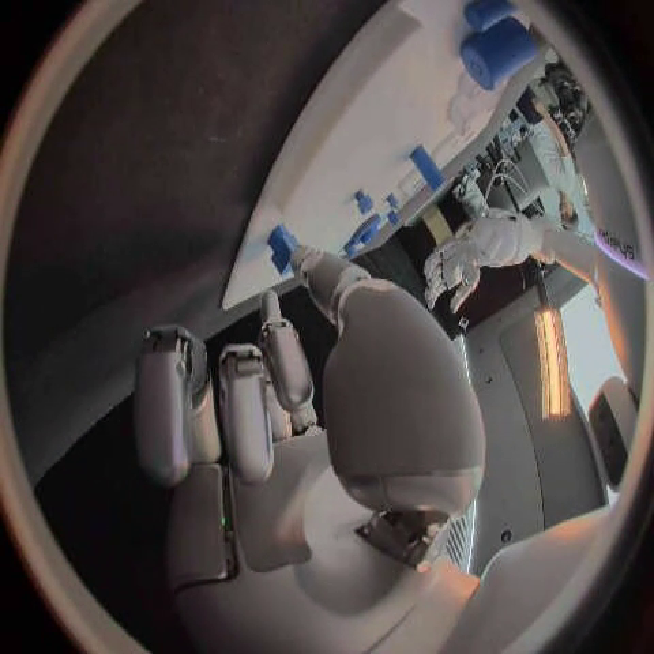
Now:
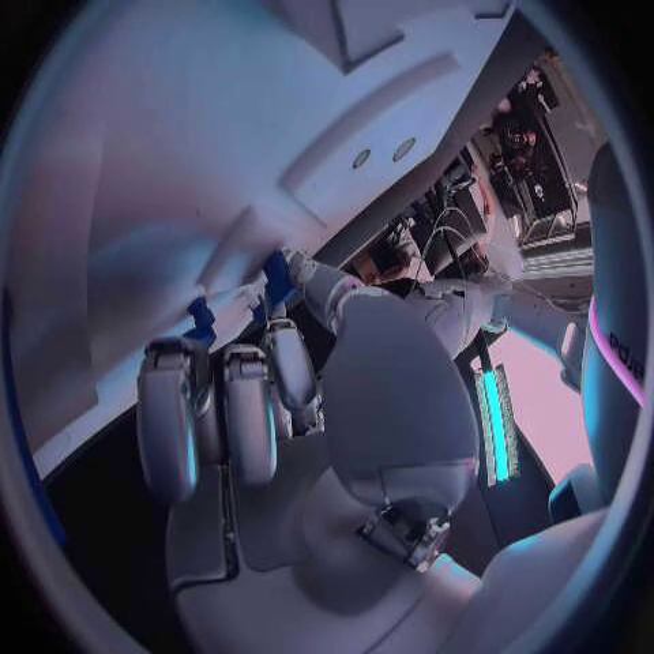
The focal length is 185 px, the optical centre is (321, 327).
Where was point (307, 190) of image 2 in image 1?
[438, 154]
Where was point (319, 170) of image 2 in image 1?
[444, 149]
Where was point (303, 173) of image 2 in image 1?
[439, 149]
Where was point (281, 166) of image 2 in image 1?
[434, 147]
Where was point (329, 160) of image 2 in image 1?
[447, 145]
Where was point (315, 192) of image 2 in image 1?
[439, 155]
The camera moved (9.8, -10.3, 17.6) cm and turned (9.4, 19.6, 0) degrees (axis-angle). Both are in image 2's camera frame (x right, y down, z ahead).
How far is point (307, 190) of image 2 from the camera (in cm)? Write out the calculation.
Match in image 1: (438, 154)
Lens distortion: too large to triangulate
Estimated depth: about 8.7 cm
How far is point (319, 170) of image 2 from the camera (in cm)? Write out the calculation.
Match in image 1: (444, 149)
Lens distortion: too large to triangulate
Estimated depth: about 7.8 cm
